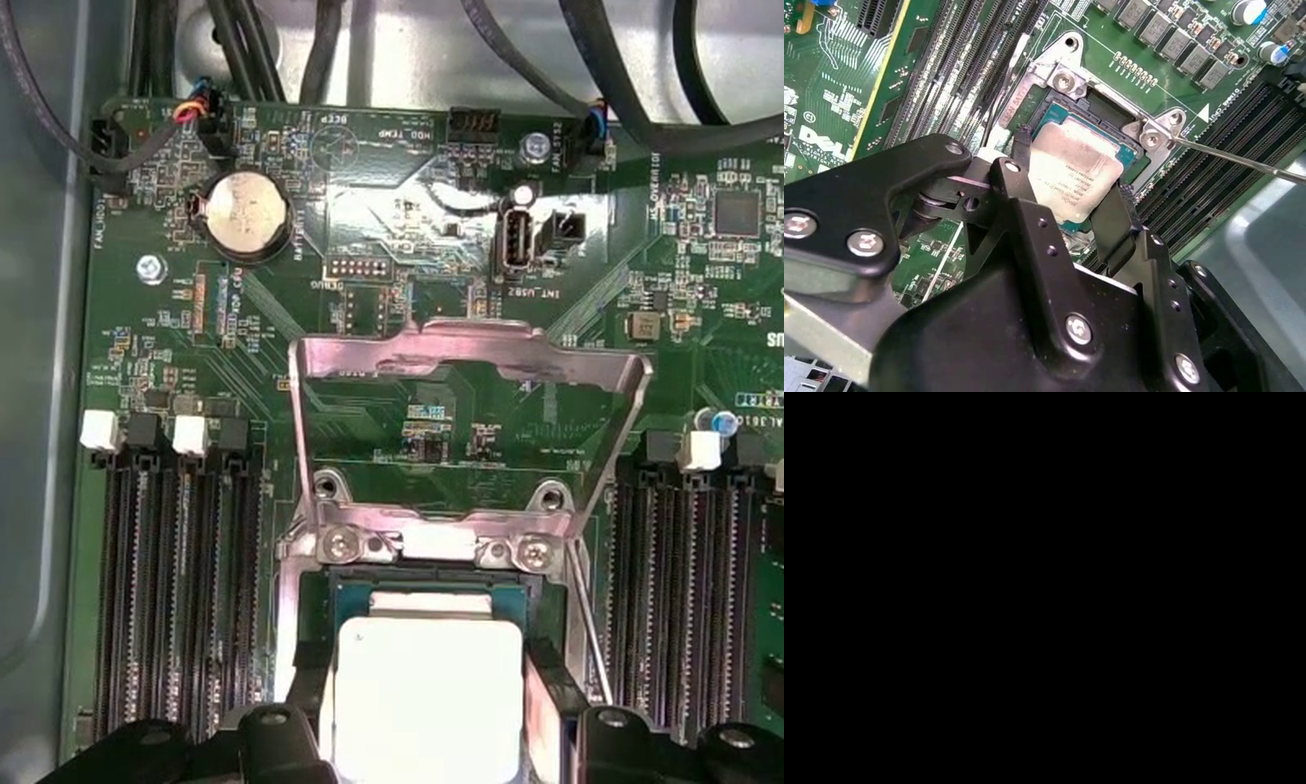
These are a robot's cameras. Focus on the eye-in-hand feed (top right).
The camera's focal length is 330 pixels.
camera to the motherboard socket at [1065, 81] distance pls
Round it. Spell it out. Thirteen centimetres.
The cpu at [1078, 168]: less than 7 centimetres from camera? (Y/N) N.
What's the range from the camera to the thin retention lever at [1240, 160]? Round it. Spell it out. Eleven centimetres.
From the camera, how far is the spot at [1068, 69]? Round it. Spell it out. Thirteen centimetres.
In terms of distance to the camera, which is greater: the spot at [1146, 298] or the spot at [1059, 44]? The spot at [1059, 44].
